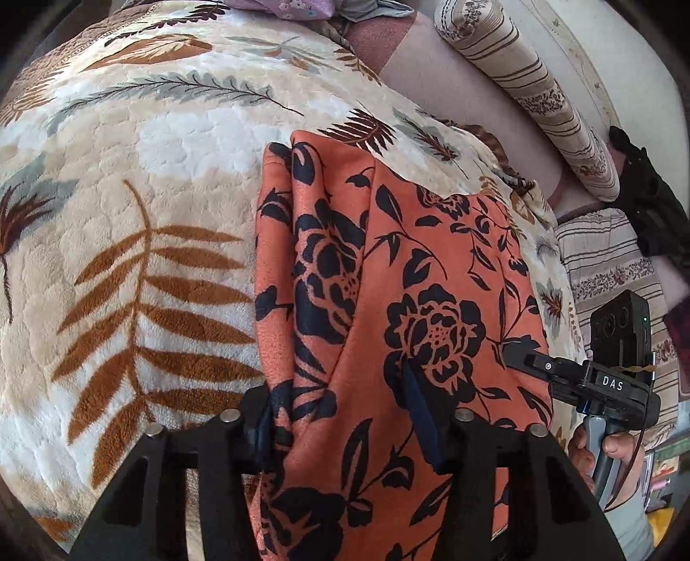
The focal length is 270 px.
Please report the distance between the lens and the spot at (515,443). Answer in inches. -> Around 2.4 in.
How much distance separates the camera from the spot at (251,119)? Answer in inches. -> Around 6.8 in.
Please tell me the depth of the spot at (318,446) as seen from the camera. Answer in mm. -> Around 76 mm.
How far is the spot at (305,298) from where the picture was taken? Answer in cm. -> Around 9.7 cm.
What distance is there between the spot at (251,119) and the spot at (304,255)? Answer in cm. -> Around 16.1 cm.
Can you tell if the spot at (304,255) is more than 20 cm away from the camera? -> Nope.
